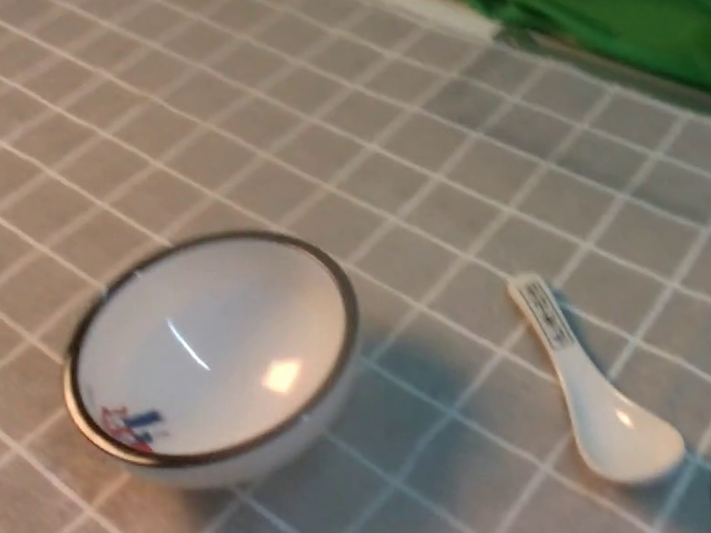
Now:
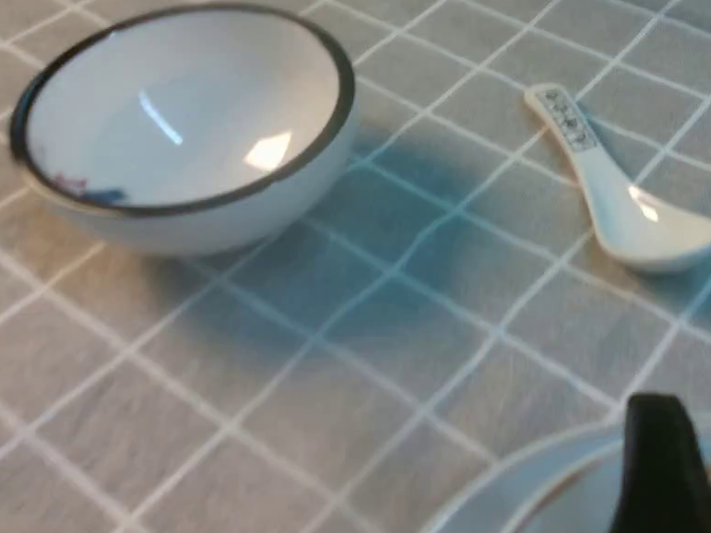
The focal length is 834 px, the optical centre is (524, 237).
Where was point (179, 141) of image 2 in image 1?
[206, 367]
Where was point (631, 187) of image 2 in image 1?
[607, 389]
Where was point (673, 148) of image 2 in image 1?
[642, 339]
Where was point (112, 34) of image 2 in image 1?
[140, 274]
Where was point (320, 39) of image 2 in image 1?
[325, 264]
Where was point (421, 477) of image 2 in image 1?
out of view
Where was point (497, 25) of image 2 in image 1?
[481, 208]
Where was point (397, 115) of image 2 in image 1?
[396, 310]
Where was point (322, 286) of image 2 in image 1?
[335, 496]
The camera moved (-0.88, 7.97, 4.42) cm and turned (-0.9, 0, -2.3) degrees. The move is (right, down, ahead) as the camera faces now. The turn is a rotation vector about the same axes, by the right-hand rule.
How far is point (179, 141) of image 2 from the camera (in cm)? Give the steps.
Match in image 1: (206, 367)
Lens distortion: small
Corrected for the turn = (206, 367) rotated by (0.9, 0, 2.3) degrees = (202, 341)
Disparity in y = 341 - 141 = 200 px
Pixels from centre = 341 - 237 = 104 px
Depth = (focal length × move down - pixels from centre × move ahead) / disparity = (834 × 7.97 - 104 × 4.42) / 200 = (6646.98 - 459.68) / 200 = 6187.3 / 200 = 30.9 cm
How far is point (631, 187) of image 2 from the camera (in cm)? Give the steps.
Match in image 1: (607, 389)
Lens distortion: small
Corrected for the turn = (607, 389) rotated by (0.9, 0, 2.3) degrees = (601, 379)
Disparity in y = 379 - 187 = 192 px
Pixels from centre = 379 - 237 = 142 px
Depth = (focal length × move down - pixels from centre × move ahead) / disparity = (834 × 7.97 - 142 × 4.42) / 192 = (6646.98 - 627.64) / 192 = 6019.34 / 192 = 31.4 cm
